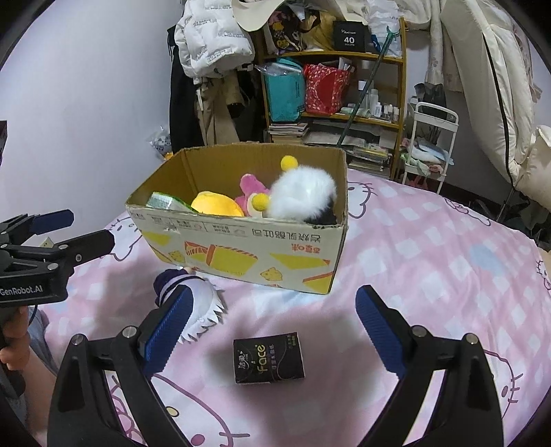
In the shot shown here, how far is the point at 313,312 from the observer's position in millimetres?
214

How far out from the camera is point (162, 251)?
0.833 feet

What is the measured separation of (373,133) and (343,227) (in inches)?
38.80

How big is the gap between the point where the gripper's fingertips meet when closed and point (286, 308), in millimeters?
106

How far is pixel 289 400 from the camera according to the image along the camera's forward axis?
149 millimetres

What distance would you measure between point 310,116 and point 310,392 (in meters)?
1.077

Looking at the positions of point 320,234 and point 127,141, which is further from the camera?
point 127,141

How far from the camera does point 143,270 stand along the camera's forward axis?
26.9 cm

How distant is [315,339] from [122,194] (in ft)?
4.101

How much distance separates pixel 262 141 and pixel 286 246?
3.565 ft

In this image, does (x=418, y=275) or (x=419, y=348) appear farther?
(x=418, y=275)

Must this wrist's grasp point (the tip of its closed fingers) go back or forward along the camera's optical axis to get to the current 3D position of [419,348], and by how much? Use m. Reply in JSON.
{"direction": "back", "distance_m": 0.076}

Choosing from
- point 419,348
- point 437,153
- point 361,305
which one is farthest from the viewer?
point 437,153

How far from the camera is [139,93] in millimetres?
819

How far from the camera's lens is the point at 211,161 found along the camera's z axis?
30.1 centimetres

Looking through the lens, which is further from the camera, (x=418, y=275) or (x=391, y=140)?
(x=391, y=140)

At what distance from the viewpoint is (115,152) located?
859 millimetres

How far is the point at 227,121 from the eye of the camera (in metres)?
1.001

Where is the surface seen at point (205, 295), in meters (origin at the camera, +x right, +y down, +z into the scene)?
(-0.072, 0.070, 0.206)

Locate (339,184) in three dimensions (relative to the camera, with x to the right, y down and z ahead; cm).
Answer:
(7.2, -4.9, 22.6)

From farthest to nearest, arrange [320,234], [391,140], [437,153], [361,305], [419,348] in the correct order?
[391,140] > [437,153] > [320,234] > [361,305] > [419,348]

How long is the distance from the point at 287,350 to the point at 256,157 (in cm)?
24.0

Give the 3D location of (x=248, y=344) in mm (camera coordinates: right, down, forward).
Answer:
(-24, 110, 179)

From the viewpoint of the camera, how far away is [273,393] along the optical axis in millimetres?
154

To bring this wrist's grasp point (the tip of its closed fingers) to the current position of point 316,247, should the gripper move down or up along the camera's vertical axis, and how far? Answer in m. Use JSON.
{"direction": "up", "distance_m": 0.020}

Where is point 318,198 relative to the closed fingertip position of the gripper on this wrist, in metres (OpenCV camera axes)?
(0.031, -0.058, 0.022)

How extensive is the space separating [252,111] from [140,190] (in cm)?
105.1
